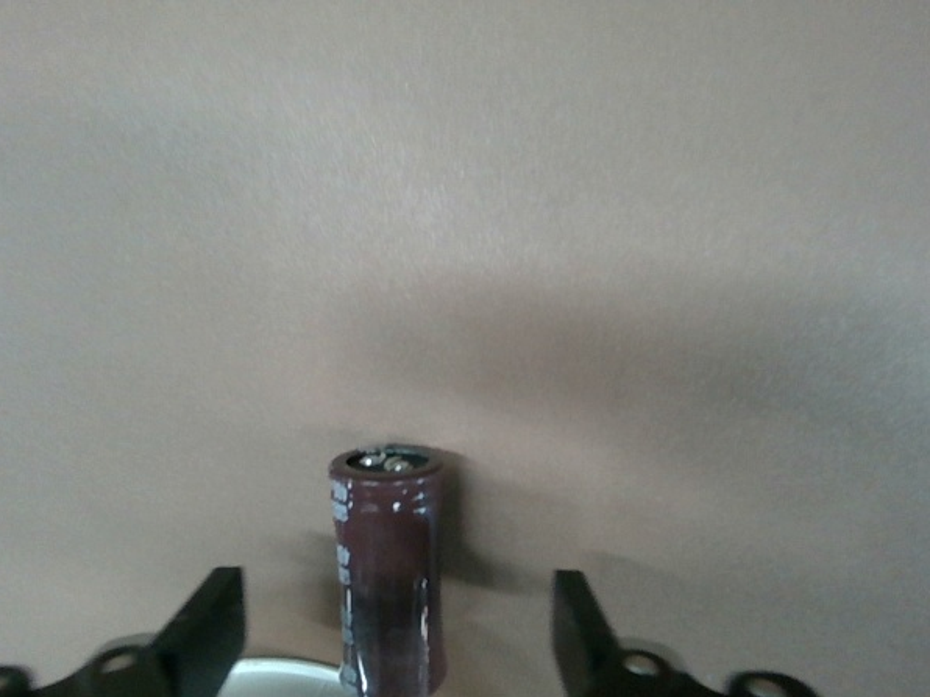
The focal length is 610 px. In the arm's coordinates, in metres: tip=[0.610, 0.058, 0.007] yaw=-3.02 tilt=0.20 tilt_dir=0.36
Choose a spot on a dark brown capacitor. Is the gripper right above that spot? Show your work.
Dark brown capacitor: pixel (390, 571)
Where the gripper would land: (397, 609)
Gap right in the picture: about 0.003 m
Gap up in the picture: about 0.018 m
Picture right, in the arm's axes = (cos(yaw), sin(yaw)) = (cos(-3.02), sin(-3.02)) = (-0.993, -0.121)
Picture up, in the arm's axes = (-sin(yaw), cos(yaw)) = (0.121, -0.993)
Move = gap right * picture right + gap up * picture up = 0.003 * (-0.993, -0.121) + 0.018 * (0.121, -0.993) = (-0.001, -0.018) m
Target = tip + move = (0.610, 0.058) + (-0.001, -0.018) = (0.609, 0.040) m
Distance to move = sqrt((-0.001)^2 + (-0.018)^2) = 0.018 m
Lined up (within 0.02 m)? 0.018 < 0.02, so yes
